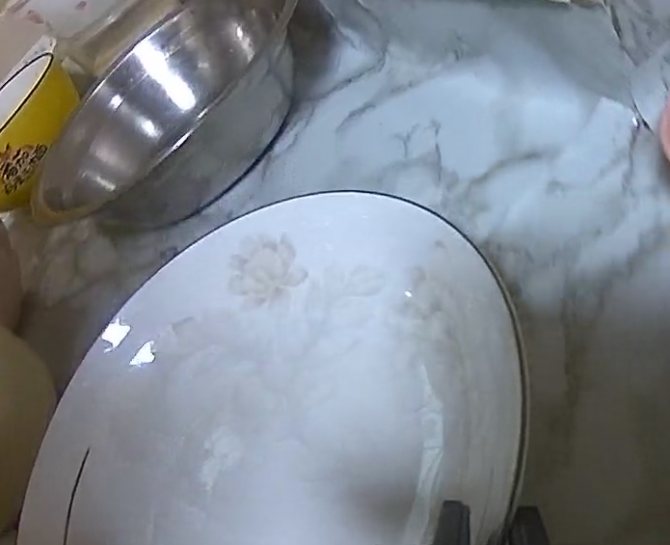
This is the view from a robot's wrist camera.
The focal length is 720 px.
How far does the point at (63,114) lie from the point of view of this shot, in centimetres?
I'd say 48.2 cm.
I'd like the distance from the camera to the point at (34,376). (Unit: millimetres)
Estimated at 318 mm.
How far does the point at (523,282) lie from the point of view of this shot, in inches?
8.9 in.
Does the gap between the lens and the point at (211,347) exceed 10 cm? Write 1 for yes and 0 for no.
1
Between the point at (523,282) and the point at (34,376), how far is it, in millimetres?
Roughly 228 mm in a straight line.
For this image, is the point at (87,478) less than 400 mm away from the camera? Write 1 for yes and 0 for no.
1
